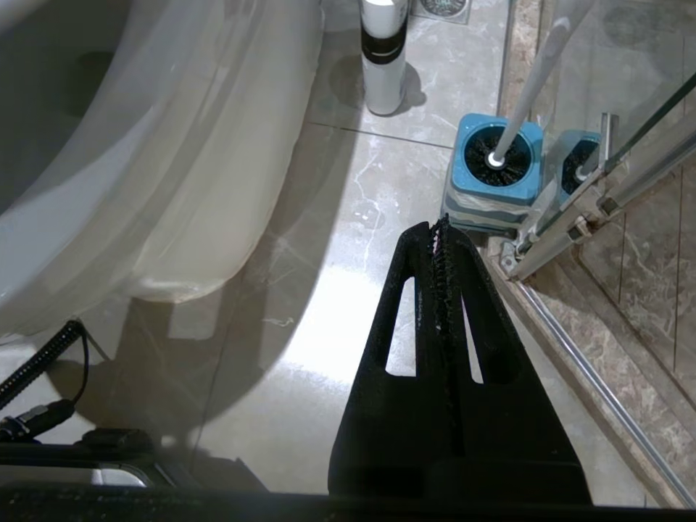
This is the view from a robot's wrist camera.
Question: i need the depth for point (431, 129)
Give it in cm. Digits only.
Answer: 71.4

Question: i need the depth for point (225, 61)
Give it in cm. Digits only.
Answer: 36.7

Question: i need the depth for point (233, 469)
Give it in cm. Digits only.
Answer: 62.1

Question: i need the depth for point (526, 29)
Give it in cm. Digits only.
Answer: 69.3

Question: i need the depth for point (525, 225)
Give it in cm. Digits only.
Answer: 54.7

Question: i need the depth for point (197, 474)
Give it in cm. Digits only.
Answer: 62.3

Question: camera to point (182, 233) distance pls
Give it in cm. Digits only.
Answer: 50.8

